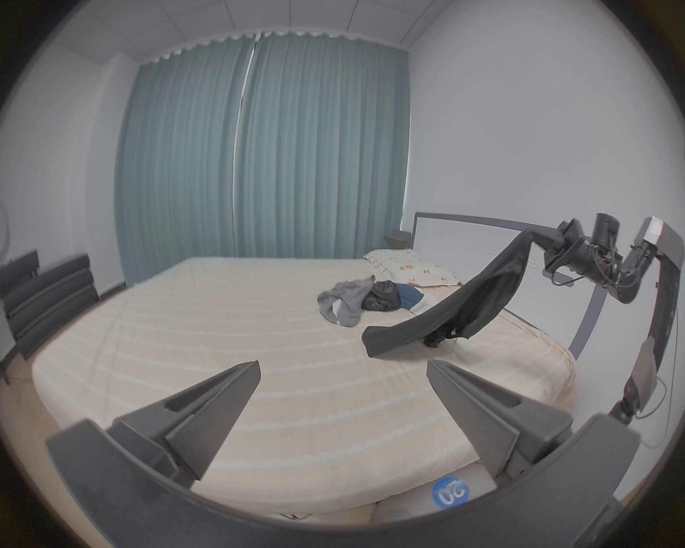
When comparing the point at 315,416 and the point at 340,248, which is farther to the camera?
the point at 340,248

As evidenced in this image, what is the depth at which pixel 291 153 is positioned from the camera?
1.490 metres

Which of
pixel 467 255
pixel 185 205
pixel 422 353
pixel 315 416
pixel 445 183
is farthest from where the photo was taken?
pixel 185 205

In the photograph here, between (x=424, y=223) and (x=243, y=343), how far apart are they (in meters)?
1.512

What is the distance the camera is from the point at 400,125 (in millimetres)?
1553

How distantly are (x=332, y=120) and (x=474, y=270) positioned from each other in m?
1.757

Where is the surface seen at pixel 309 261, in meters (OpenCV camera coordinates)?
(-0.251, -0.094, 1.440)

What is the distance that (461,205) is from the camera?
1052 millimetres

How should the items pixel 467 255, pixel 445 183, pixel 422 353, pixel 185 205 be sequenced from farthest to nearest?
pixel 185 205 → pixel 445 183 → pixel 467 255 → pixel 422 353

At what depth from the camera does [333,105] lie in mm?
1394

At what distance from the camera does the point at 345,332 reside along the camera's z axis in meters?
0.600

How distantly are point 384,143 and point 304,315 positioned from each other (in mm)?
1833

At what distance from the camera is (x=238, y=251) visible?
1.682 meters

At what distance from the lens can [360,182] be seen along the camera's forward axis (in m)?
1.702

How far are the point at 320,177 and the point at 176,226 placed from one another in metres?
1.555

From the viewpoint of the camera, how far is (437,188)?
129.0 cm

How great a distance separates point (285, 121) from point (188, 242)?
152.2cm

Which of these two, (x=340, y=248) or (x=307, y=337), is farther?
(x=340, y=248)

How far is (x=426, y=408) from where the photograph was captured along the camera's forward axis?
0.329 meters

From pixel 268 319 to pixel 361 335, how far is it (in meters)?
0.334

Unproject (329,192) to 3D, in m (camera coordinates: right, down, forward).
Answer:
(-0.113, -0.772, 1.672)

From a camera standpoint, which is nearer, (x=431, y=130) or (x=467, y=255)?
(x=467, y=255)

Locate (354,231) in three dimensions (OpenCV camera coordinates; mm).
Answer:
(135, -424, 1840)
